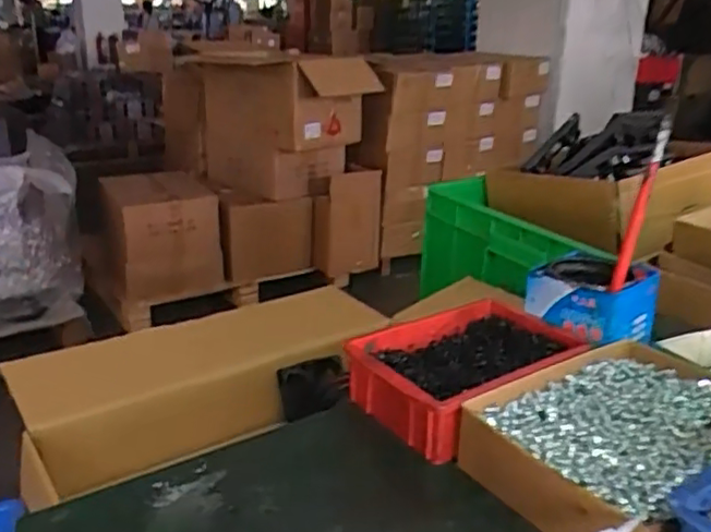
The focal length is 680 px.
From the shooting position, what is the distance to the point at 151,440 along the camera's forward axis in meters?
0.933

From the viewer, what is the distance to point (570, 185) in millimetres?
1184

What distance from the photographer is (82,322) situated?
2508 millimetres

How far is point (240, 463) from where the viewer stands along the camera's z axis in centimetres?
53.6

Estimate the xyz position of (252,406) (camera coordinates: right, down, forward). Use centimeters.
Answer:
(-14.7, 20.0, 96.4)

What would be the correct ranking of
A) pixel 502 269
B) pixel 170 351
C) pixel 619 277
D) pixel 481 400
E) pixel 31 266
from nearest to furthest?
pixel 481 400
pixel 619 277
pixel 170 351
pixel 502 269
pixel 31 266

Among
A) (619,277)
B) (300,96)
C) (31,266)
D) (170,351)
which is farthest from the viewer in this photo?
(300,96)

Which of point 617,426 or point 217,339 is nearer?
point 617,426

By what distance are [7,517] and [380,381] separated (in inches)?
19.02

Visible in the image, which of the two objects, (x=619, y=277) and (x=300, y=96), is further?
(x=300, y=96)

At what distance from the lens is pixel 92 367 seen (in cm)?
93.0

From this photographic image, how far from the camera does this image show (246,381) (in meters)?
0.960

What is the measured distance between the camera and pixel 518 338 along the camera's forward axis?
0.664 meters

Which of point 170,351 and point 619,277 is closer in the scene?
point 619,277

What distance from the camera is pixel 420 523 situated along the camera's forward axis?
0.481m

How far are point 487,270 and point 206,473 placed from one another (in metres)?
0.801

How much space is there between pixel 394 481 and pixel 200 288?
2426mm

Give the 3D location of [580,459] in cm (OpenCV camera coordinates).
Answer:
(15.8, 13.6, 47.4)

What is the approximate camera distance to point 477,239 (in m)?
1.175

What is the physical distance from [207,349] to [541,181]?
670mm

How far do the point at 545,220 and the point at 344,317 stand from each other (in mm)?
452

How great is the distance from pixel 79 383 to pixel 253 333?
0.247 meters

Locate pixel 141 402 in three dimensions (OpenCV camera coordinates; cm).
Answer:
(-29.0, 18.5, 91.7)
